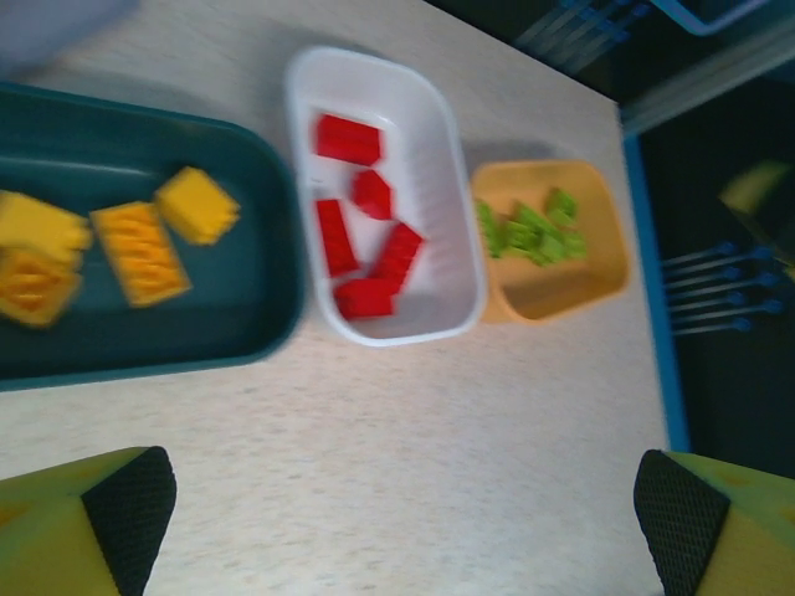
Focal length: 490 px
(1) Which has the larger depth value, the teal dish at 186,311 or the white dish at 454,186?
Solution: Of the two, the teal dish at 186,311 and the white dish at 454,186, the farther is the white dish.
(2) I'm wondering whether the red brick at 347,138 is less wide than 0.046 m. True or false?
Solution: true
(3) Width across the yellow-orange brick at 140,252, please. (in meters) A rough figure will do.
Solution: The yellow-orange brick at 140,252 is roughly 0.04 m across.
